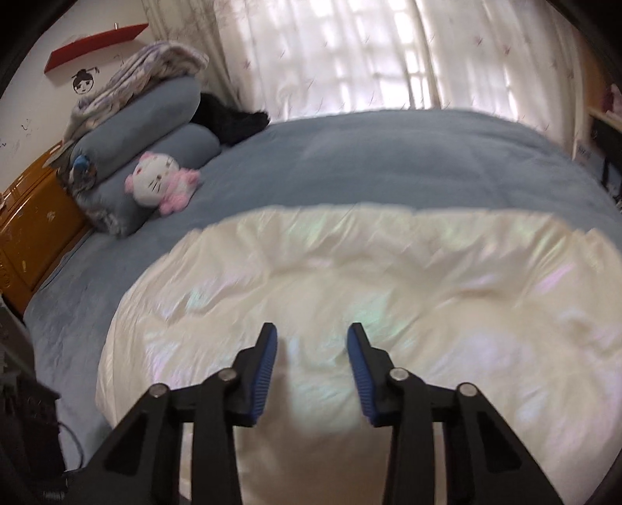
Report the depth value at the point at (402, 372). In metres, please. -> 0.075 metres
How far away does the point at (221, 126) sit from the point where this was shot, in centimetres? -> 94.1 centimetres
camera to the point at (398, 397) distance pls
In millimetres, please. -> 66 millimetres
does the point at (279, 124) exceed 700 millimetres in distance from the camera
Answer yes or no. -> yes
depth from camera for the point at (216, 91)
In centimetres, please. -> 104.9 centimetres
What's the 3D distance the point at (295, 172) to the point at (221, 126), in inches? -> 28.5 inches
